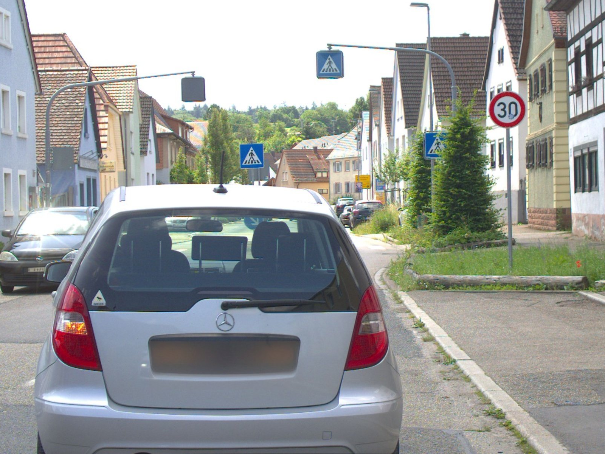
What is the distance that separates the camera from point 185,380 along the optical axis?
5845 mm

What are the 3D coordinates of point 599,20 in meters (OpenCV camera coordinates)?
(8.29, -5.73, 36.27)

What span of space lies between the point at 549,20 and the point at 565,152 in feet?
21.6

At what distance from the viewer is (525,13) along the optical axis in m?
57.1

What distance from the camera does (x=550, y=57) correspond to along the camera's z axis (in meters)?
47.9

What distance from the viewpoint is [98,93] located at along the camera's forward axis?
53718mm

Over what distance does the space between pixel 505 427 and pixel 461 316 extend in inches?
300

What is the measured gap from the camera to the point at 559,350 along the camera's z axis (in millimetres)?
12593

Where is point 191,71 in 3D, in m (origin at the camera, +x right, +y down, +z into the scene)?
(-3.87, -5.36, 44.86)

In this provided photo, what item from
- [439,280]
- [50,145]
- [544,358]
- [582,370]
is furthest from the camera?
[50,145]

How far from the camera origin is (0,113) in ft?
126

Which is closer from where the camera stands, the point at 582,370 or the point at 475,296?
the point at 582,370

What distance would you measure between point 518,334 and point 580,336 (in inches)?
30.3

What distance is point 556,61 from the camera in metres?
45.9

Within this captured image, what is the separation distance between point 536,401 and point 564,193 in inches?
1402

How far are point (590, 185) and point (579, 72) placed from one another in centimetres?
577

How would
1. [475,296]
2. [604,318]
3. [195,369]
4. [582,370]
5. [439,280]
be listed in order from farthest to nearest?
[439,280]
[475,296]
[604,318]
[582,370]
[195,369]

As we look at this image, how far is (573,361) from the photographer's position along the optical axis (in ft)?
38.4

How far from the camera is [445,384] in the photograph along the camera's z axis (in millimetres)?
10953

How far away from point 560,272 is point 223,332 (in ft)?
47.5

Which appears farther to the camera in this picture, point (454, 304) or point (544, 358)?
point (454, 304)

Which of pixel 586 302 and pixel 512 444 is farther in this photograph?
pixel 586 302

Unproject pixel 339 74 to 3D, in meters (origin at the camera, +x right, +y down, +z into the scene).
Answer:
(1.12, -4.61, 39.42)
